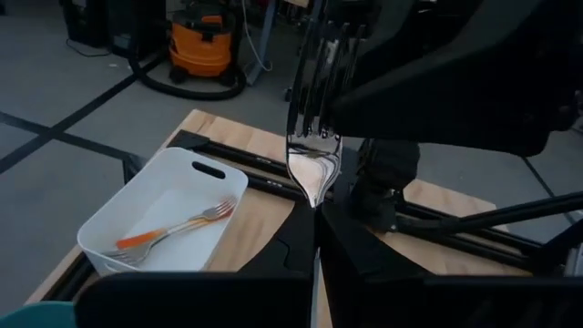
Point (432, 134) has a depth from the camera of 0.11 m.
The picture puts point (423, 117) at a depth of 0.11 m.
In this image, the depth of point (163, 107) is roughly 2.01 m.
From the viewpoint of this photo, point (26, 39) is 2.21 m away.
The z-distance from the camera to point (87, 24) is 2.27 m.
